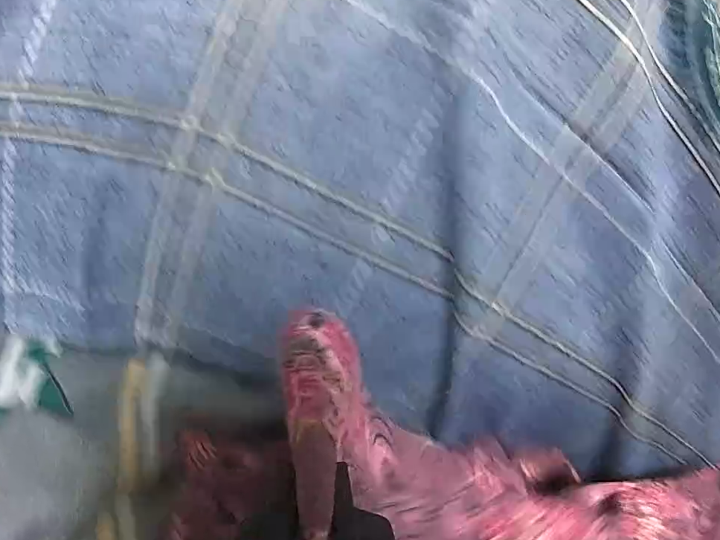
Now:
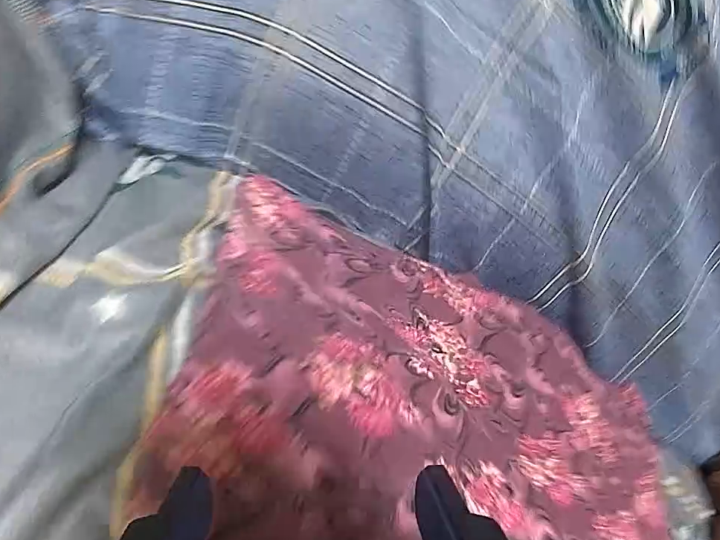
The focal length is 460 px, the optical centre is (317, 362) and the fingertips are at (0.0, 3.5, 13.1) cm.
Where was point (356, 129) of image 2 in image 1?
[340, 298]
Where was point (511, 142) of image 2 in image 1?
[572, 288]
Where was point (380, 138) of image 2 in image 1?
[379, 309]
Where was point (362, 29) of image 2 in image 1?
[347, 118]
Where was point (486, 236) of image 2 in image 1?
[522, 408]
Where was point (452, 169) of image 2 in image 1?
[488, 340]
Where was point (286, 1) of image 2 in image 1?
[205, 74]
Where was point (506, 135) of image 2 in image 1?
[569, 277]
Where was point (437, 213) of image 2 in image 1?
[458, 397]
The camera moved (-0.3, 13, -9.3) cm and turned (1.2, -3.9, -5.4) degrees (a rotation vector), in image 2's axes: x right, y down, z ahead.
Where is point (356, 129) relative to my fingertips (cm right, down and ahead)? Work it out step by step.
In image 1: (340, 298)
Lens distortion: too large to triangulate
Depth by eye ≈ 26.8 cm
Right of the camera ≈ 2.5 cm
Down from the camera ≈ -14.9 cm
From the fingertips = (right, down, depth) - fingertips = (2.5, -14.9, 26.8) - (0.0, 3.5, 13.1) = (2.5, -18.4, 13.7) cm
Between the fingers? no
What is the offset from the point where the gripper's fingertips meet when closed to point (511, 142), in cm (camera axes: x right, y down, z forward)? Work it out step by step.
In image 1: (572, 288)
Lens distortion: too large to triangulate
Depth by eye ≈ 26.2 cm
Right of the camera ≈ 13.0 cm
Down from the camera ≈ -14.7 cm
From the fingertips = (right, down, depth) - fingertips = (13.0, -14.7, 26.2) - (0.0, 3.5, 13.1) = (13.0, -18.2, 13.1) cm
Between the fingers? no
